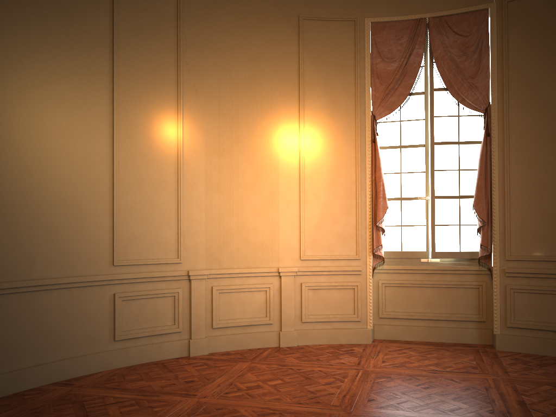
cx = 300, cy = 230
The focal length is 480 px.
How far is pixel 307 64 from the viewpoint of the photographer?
18.2 ft

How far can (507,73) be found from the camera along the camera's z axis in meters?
5.16

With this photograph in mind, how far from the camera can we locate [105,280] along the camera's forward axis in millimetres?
4484

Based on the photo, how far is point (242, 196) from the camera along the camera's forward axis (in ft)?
17.5

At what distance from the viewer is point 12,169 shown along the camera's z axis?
3.86 meters

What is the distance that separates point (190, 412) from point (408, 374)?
6.40ft

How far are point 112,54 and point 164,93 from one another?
587 millimetres

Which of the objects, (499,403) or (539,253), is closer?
(499,403)

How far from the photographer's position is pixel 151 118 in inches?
191

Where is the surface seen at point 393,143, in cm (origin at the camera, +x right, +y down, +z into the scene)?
(112, -105, 577)

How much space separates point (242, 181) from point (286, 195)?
0.53 m

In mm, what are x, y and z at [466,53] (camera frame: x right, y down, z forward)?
(1833, -1958, 5319)

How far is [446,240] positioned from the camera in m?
5.52

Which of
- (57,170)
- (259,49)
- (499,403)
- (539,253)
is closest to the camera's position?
(499,403)

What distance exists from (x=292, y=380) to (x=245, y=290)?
146cm

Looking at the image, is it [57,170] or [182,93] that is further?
[182,93]

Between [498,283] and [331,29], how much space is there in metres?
3.44

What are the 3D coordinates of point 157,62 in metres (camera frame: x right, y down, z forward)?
(-1.45, -1.71, 4.89)

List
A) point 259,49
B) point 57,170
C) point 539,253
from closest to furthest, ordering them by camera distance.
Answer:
point 57,170
point 539,253
point 259,49

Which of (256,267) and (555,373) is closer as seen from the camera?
(555,373)

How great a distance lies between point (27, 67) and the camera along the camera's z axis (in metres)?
3.98

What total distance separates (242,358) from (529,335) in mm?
2992

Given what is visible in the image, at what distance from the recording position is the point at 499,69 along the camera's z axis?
5206mm
